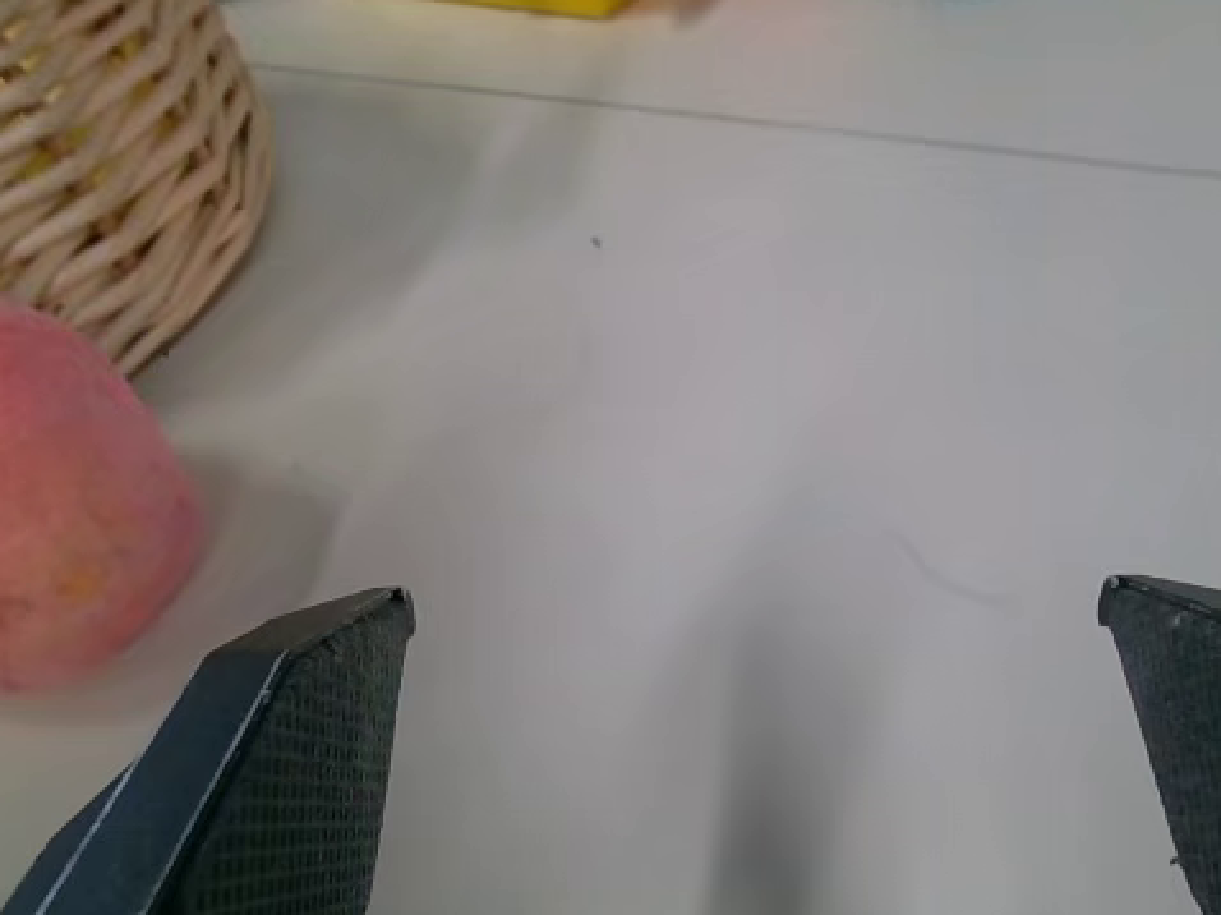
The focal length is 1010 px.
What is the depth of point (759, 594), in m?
0.19
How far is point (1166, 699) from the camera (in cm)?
9.1
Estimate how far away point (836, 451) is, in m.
0.21
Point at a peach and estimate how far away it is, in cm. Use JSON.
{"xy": [6, 525], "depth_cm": 15.2}
